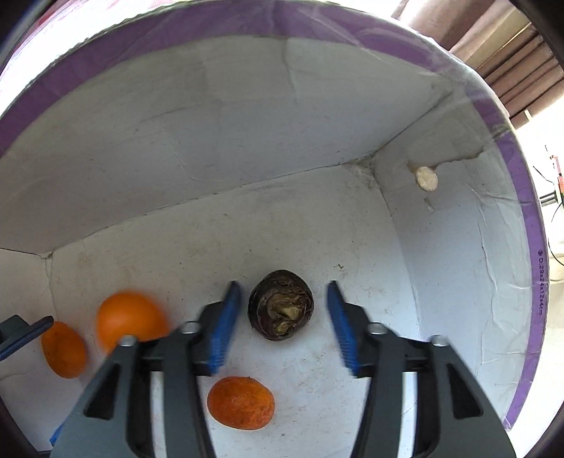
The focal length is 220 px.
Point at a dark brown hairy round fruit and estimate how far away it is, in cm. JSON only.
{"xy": [281, 302], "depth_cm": 10.7}
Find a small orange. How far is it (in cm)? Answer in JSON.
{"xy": [128, 312], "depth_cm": 9.4}
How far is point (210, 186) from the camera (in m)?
0.122
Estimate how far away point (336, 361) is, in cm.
12.7
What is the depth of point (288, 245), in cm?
13.6
